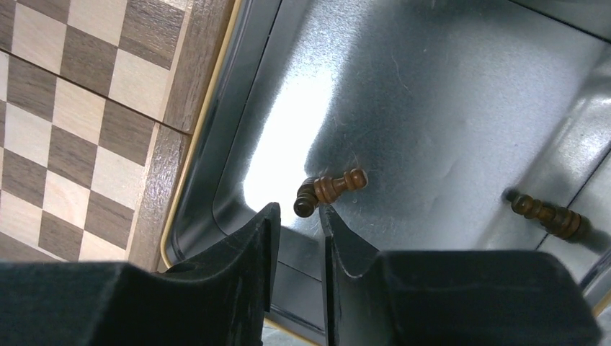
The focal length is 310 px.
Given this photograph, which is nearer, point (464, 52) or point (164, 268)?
point (464, 52)

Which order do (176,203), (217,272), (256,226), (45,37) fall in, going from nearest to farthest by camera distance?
(217,272)
(256,226)
(176,203)
(45,37)

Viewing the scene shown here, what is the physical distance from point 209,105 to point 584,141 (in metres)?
0.18

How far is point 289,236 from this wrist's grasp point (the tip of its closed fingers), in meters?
0.05

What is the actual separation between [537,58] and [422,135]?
64 mm

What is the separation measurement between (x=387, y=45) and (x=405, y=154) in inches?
2.28

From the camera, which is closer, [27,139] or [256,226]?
[256,226]

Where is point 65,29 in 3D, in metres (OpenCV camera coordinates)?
(-0.130, -0.075, 0.164)

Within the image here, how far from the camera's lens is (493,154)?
0.541ft

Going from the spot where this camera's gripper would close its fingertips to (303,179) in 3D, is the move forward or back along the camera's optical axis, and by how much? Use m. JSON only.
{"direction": "forward", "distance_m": 0.037}

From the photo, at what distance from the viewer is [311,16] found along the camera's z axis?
162 millimetres

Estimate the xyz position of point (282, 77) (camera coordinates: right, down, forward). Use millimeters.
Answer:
(-16, -52, 172)

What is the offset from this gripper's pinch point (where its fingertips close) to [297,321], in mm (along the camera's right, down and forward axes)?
(-1, 57, 8)

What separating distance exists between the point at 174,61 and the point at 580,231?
218 mm

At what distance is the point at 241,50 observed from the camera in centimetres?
15.1

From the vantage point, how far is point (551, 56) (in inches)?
5.84

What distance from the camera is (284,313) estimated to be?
158 mm

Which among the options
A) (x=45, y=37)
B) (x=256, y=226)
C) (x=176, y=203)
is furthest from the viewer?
(x=45, y=37)

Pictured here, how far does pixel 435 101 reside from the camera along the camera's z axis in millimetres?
163

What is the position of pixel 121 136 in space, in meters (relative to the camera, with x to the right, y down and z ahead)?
(-0.106, -0.020, 0.174)

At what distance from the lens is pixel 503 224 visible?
17.3cm

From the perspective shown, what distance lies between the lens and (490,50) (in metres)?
0.15

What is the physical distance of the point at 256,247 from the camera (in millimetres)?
95

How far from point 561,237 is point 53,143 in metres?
0.28

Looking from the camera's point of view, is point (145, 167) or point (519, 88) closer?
point (519, 88)

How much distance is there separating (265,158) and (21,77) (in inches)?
5.69

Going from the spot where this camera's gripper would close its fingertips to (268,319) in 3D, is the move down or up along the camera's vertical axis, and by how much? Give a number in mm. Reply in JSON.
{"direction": "down", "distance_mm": 53}
